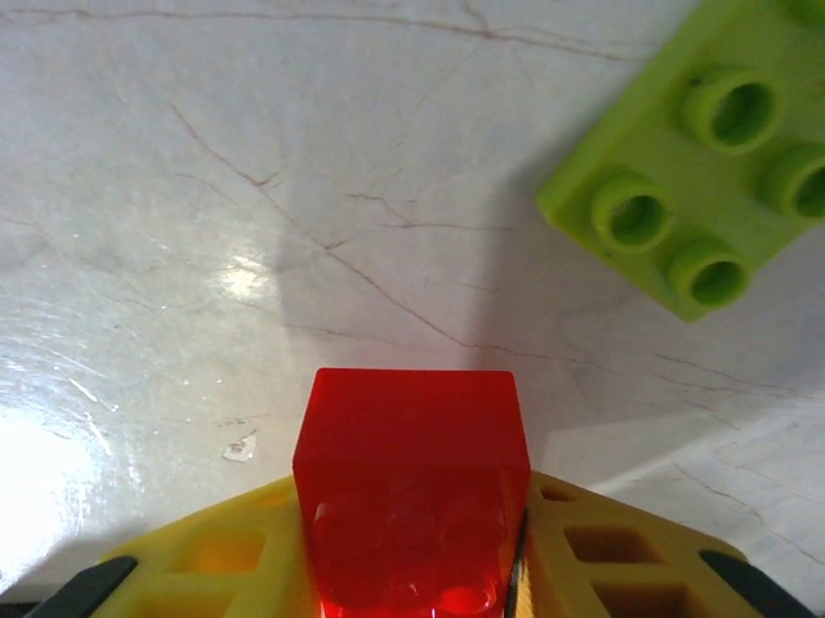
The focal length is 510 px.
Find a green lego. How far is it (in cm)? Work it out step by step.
Position in the image: (698, 177)
Opposite edges: (643, 72), (815, 223)
Span in pixels = sqrt((815 - 643)^2 + (223 - 72)^2) = 229 px
Real span ≈ 3.0 cm
Depth = focal length * real span / span in pixels = 510 * 3.0 / 229 = 6.7 cm
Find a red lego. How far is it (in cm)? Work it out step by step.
Position in the image: (410, 464)
Opposite edges: (298, 493), (525, 493)
Span in pixels = 525 - 298 = 227 px
Real span ≈ 3.1 cm
Depth = focal length * real span / span in pixels = 510 * 3.1 / 227 = 7.0 cm
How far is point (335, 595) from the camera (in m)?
0.08
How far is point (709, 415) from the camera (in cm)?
10.2
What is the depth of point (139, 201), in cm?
8.0
